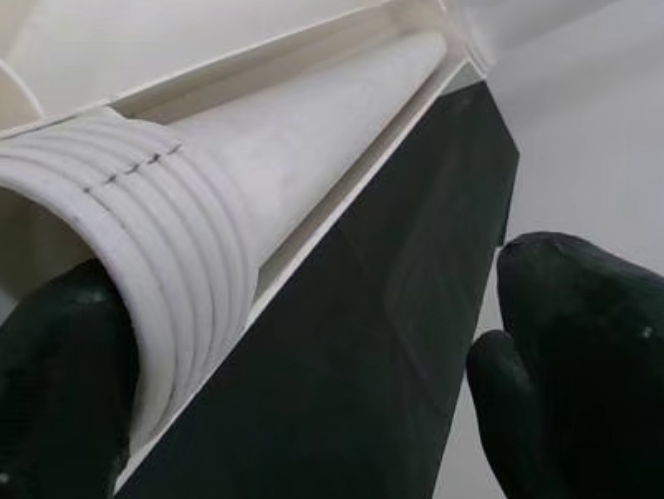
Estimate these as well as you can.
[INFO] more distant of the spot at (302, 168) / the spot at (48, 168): The spot at (302, 168)
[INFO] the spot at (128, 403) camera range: 3.1 inches
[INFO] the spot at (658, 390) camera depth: 2.6 inches
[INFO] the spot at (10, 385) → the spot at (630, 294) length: 2.5 inches
